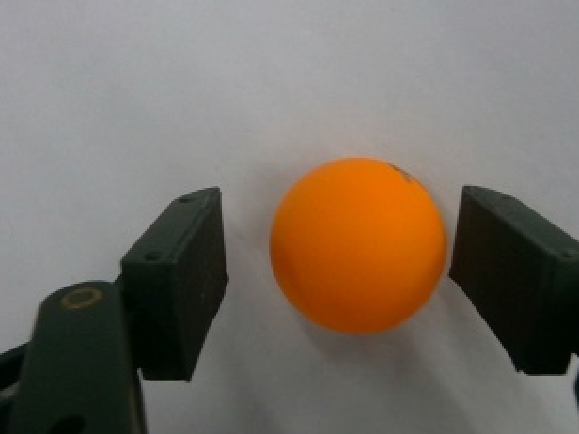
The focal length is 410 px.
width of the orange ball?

The true width of the orange ball is 0.039 metres.

